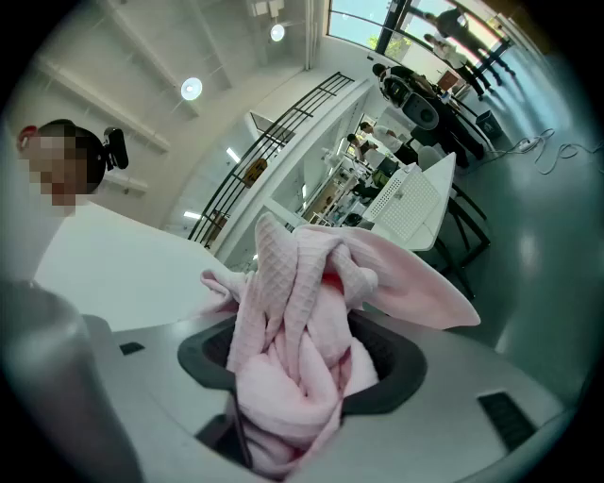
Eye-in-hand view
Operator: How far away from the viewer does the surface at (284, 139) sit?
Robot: Roughly 344.7 cm.
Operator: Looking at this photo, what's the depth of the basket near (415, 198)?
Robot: It's roughly 55.5 cm from the lens.
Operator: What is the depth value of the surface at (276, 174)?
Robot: 323.1 cm.
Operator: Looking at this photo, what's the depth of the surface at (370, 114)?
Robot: 426.7 cm.
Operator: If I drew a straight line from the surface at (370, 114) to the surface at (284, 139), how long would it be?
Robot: I'd say 399.9 cm.
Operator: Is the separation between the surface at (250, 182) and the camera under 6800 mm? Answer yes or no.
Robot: Yes
